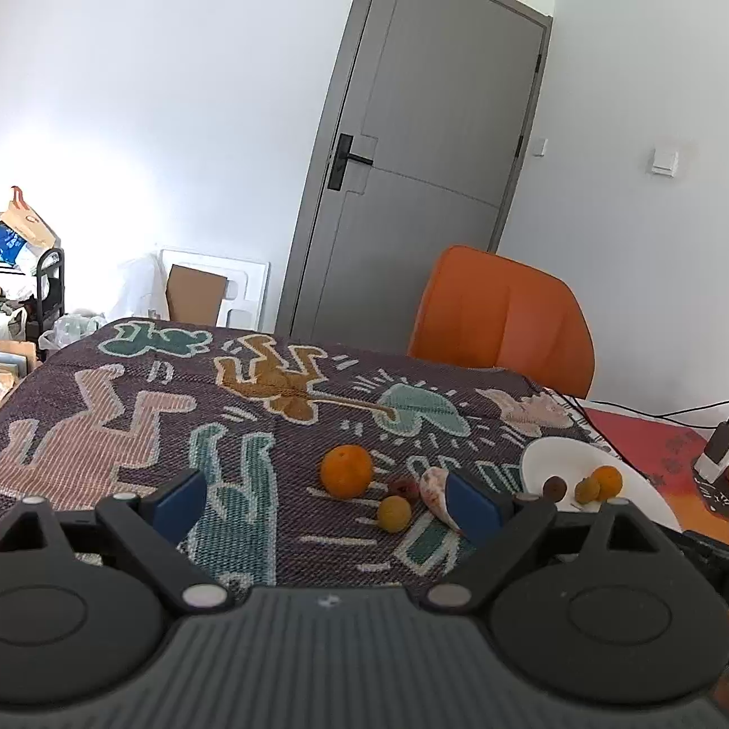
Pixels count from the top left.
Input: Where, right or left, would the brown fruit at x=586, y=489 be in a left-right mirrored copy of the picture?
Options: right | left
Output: left
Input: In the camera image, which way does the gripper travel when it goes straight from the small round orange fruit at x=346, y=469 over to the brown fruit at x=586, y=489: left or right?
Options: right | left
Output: right
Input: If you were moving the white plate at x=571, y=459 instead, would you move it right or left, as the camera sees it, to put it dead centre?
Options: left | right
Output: left
